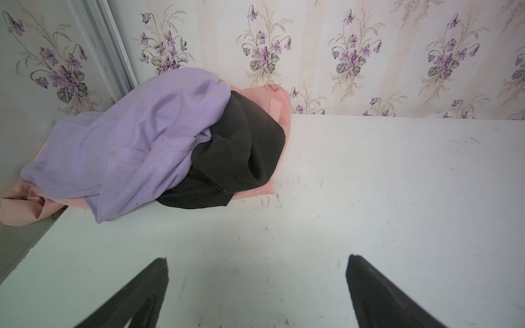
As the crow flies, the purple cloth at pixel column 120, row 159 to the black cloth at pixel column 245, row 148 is 16.1 cm.
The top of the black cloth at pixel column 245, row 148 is 10.0 cm above the table.
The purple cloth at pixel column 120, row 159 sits 23.1 cm from the camera.
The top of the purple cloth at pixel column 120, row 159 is 11.6 cm above the table.
